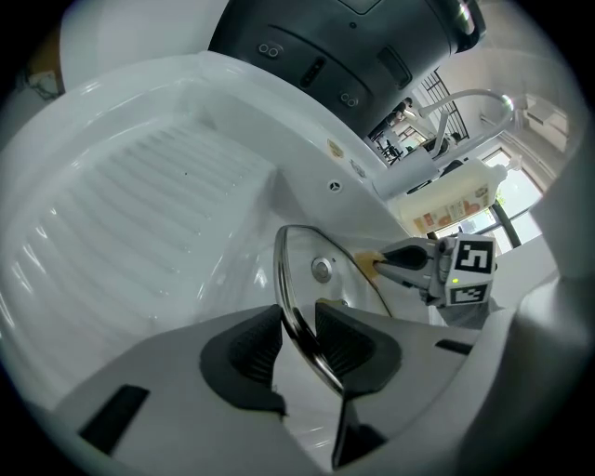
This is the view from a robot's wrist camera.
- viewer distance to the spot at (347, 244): 33.4 centimetres
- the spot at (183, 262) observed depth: 8.2 centimetres
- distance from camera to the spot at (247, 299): 18.5 centimetres
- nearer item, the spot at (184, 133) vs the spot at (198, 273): The spot at (198, 273)
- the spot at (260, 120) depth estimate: 15.6 centimetres
